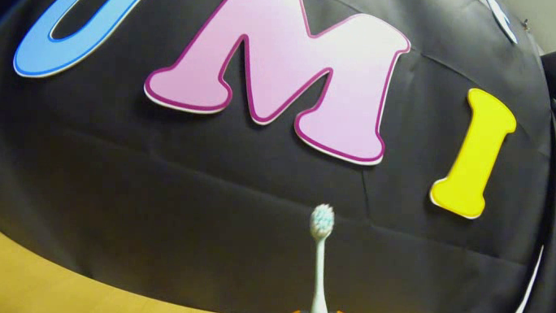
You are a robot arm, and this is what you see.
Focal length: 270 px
Input: Quick check: how far is the point at [192, 141] from the point at [544, 154]?
(a) 35.8 in
(b) 16.3 in
(c) 78.6 in
(d) 7.4 in
Output: (a)
Input: From the camera's point of view, is the point at [510, 180] or the point at [192, 141] farther away?
(a) the point at [510, 180]
(b) the point at [192, 141]
Output: (a)
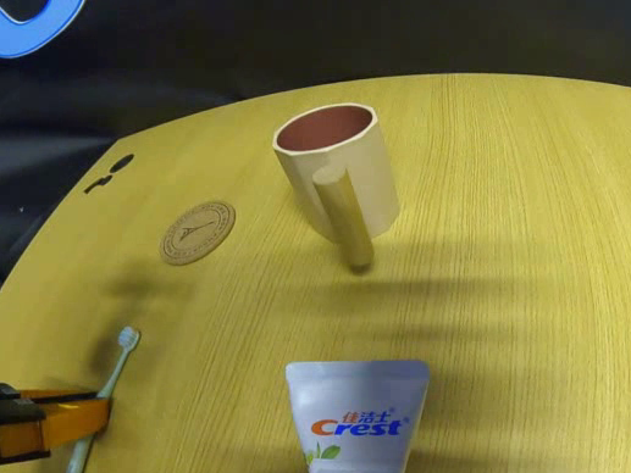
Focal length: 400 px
Input: Quick check: how far is the point at [40, 328] from the point at [426, 432]?
(a) 34.4 in
(b) 10.7 in
(c) 19.2 in
Output: (c)
Input: From the camera's point of view, is the point at [573, 98] or the point at [426, 432] farther away?
(a) the point at [573, 98]
(b) the point at [426, 432]
Output: (a)
